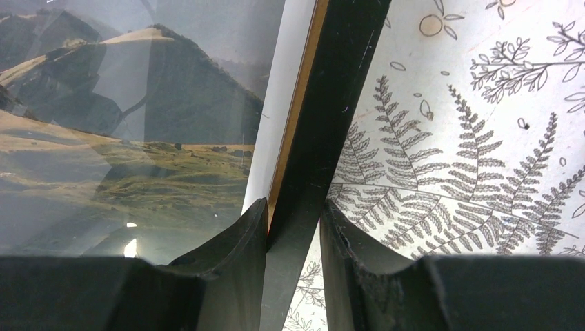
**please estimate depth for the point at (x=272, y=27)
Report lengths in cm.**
12.5

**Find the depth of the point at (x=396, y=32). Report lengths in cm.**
12.1

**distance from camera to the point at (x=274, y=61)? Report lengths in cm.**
13.0

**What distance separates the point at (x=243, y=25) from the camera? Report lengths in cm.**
12.7

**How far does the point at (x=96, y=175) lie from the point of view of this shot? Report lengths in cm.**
16.8

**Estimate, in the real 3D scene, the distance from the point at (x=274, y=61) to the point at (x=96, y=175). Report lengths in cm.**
12.2

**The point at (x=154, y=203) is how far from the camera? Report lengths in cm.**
16.9

